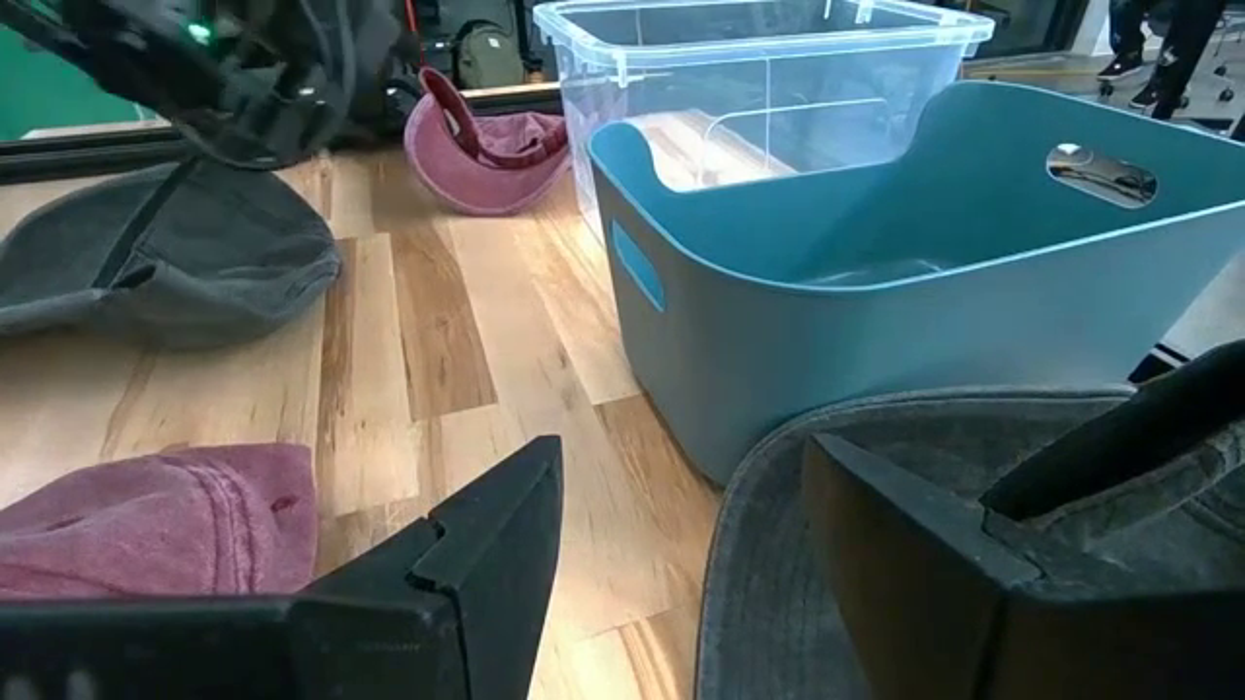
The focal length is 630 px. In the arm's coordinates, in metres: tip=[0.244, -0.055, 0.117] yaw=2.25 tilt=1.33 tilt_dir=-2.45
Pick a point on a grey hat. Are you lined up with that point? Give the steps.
Grey hat: pixel (248, 271)
Going straight down, the gripper lands: below the image
Offset right in the image ≈ -0.267 m
Offset up in the image ≈ 0.292 m
Image right, in the arm's axes = (cos(yaw), sin(yaw)) = (cos(2.25), sin(2.25)) = (-0.628, 0.778)
Image up, in the arm's axes = (-sin(yaw), cos(yaw)) = (-0.778, -0.628)
Move = offset right · image right + offset up · image up = -0.267 · (-0.628, 0.778) + 0.292 · (-0.778, -0.628) = (-0.059, -0.391) m
New position = tip + move = (0.244, -0.055) + (-0.059, -0.391) = (0.185, -0.446) m
Length of the move = √((-0.059)² + (-0.391)²) = 0.395 m
Lined up (within 0.02 m)? 0.395 ≥ 0.02, so no
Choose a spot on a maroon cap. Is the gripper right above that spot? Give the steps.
Maroon cap: pixel (179, 524)
Going straight down, the gripper lands: below the image
Offset right in the image ≈ -0.134 m
Offset up in the image ≈ 0.033 m
Image right, in the arm's axes = (cos(yaw), sin(yaw)) = (cos(2.25), sin(2.25)) = (-0.628, 0.778)
Image up, in the arm's axes = (-sin(yaw), cos(yaw)) = (-0.778, -0.628)
Move = offset right · image right + offset up · image up = -0.134 · (-0.628, 0.778) + 0.033 · (-0.778, -0.628) = (0.058, -0.125) m
New position = tip + move = (0.244, -0.055) + (0.058, -0.125) = (0.302, -0.180) m
Length of the move = √(0.058² + (-0.125)²) = 0.138 m
Lined up (within 0.02 m)? 0.138 ≥ 0.02, so no
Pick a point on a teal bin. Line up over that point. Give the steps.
Teal bin: pixel (1018, 224)
Going straight down, the gripper lands: below the image
Offset right in the image ≈ 0.221 m
Offset up in the image ≈ 0.277 m
Image right, in the arm's axes = (cos(yaw), sin(yaw)) = (cos(2.25), sin(2.25)) = (-0.628, 0.778)
Image up, in the arm's axes = (-sin(yaw), cos(yaw)) = (-0.778, -0.628)
Move = offset right · image right + offset up · image up = 0.221 · (-0.628, 0.778) + 0.277 · (-0.778, -0.628) = (-0.354, -0.002) m
New position = tip + move = (0.244, -0.055) + (-0.354, -0.002) = (-0.110, -0.057) m
Length of the move = √((-0.354)² + (-0.002)²) = 0.354 m
Lined up before moving (within 0.02 m)? 0.354 ≥ 0.02, so no
